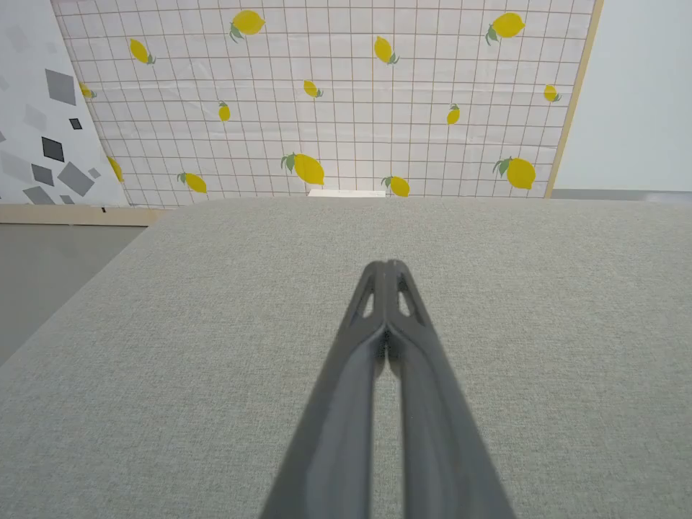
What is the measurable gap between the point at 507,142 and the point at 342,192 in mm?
461

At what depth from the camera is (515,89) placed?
79.7 cm

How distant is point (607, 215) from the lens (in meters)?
0.409

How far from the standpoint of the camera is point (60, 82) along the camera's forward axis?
34.63 inches

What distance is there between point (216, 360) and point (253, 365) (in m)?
0.029

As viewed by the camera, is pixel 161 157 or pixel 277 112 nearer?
pixel 277 112

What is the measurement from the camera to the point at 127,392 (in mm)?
255

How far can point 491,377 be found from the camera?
0.233 meters

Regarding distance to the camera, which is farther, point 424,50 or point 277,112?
point 277,112

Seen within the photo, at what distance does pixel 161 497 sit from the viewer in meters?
0.200

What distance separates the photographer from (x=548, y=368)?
23.4cm

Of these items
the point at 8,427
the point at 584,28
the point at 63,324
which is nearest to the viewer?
the point at 8,427

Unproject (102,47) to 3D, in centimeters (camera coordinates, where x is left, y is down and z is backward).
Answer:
(57.4, -50.1, -82.7)

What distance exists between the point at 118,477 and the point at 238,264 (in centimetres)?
19.4

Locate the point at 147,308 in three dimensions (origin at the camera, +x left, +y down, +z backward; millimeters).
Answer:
(175, 43, -322)

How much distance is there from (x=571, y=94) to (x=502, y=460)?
90.8cm

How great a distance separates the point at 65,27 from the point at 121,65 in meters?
0.138

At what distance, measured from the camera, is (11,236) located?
1133mm

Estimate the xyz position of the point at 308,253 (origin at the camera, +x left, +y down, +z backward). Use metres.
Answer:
(0.038, -0.007, -0.362)

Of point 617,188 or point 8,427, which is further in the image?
point 617,188

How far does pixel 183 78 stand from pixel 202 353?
0.826 meters

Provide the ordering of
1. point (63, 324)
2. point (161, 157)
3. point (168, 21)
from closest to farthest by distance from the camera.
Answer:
point (63, 324), point (168, 21), point (161, 157)

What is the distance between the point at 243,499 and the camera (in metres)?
0.197
